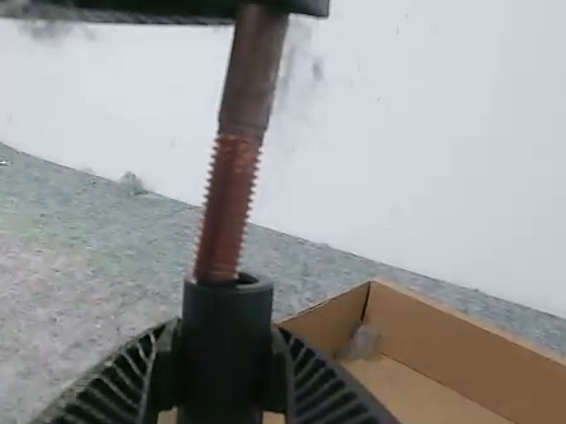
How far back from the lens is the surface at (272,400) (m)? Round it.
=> 0.12 m
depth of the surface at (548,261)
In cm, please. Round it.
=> 44 cm
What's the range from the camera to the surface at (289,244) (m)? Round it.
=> 0.51 m
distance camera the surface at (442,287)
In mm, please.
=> 468 mm
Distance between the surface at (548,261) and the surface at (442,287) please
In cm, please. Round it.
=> 8 cm
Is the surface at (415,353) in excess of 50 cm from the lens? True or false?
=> false
